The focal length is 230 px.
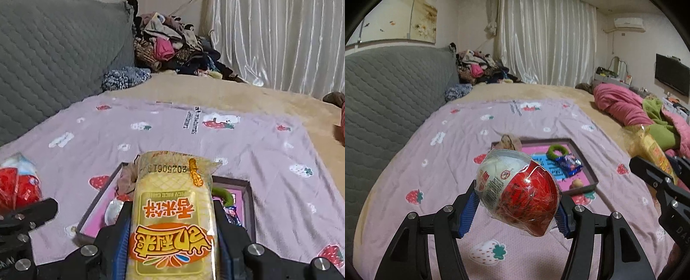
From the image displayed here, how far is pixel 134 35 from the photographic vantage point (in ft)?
5.71

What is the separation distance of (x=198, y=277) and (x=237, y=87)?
149.2 cm

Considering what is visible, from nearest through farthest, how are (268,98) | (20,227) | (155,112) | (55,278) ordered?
(55,278) < (20,227) < (155,112) < (268,98)

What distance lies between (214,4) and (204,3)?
0.566ft

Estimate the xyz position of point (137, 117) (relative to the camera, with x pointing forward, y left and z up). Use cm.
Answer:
(82.6, 12.7, 8.4)

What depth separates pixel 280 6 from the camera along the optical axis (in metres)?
2.01

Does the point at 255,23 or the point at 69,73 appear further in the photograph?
the point at 255,23

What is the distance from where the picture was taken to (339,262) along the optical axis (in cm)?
28.5

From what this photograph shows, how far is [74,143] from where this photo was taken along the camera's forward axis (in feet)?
2.09

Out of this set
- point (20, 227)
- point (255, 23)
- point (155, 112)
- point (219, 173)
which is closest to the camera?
point (20, 227)

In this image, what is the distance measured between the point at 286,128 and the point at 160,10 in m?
2.27

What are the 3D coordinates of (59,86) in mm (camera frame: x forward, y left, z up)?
(939, 523, 254)

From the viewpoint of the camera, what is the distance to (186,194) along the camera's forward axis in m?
0.10

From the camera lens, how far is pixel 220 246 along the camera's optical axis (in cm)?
8.4

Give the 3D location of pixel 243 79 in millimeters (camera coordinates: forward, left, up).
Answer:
(2266, -746, 647)

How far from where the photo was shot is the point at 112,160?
578 mm

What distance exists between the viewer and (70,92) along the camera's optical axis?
1019 millimetres

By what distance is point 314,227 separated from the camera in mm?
377

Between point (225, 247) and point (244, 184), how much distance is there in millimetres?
433

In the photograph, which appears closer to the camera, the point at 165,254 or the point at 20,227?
the point at 165,254

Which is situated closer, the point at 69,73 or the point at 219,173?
the point at 219,173

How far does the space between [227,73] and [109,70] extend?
1.24m

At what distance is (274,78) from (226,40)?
2.304 ft
